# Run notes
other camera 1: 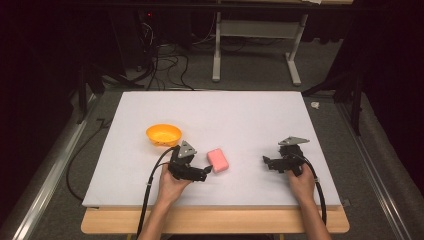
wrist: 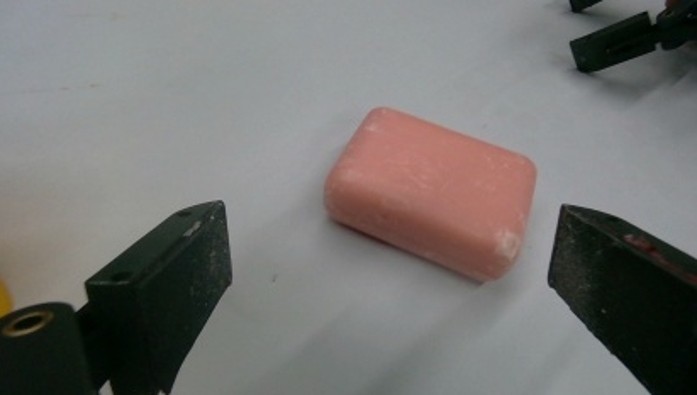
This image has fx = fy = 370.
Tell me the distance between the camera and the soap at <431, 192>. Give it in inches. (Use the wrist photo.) 5.4 inches
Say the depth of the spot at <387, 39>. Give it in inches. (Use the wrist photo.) 9.6 inches
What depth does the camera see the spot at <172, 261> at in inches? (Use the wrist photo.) 2.8 inches
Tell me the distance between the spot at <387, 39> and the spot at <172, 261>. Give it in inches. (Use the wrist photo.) 8.6 inches
